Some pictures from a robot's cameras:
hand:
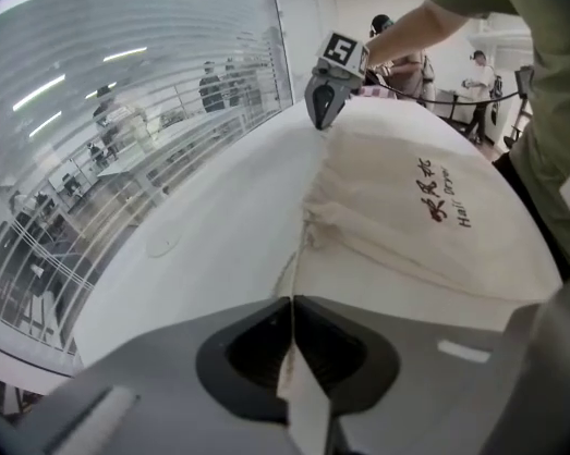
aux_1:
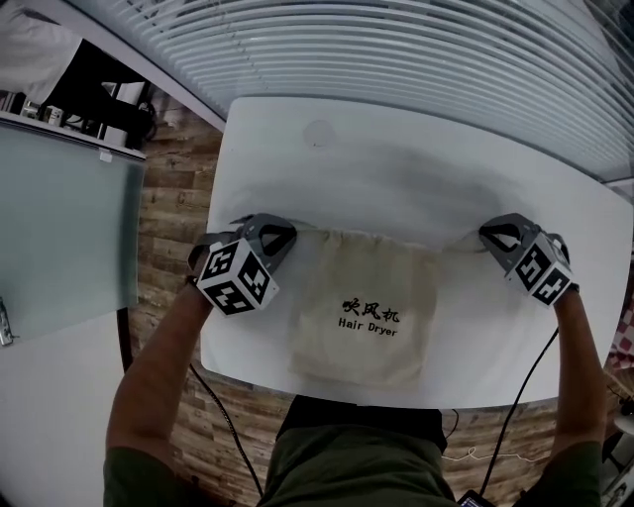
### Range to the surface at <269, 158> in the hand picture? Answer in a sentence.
The picture puts the surface at <269, 158> in the hand picture at a depth of 0.301 meters.

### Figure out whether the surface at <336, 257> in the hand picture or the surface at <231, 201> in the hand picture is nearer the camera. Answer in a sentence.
Of the surface at <336, 257> in the hand picture and the surface at <231, 201> in the hand picture, the one nearer the lens is the surface at <336, 257> in the hand picture.

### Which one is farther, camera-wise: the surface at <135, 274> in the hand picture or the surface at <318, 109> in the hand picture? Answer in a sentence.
Out of the surface at <135, 274> in the hand picture and the surface at <318, 109> in the hand picture, the one further from the camera is the surface at <318, 109> in the hand picture.

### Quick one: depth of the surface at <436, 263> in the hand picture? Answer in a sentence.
The range from the camera to the surface at <436, 263> in the hand picture is 0.127 meters.

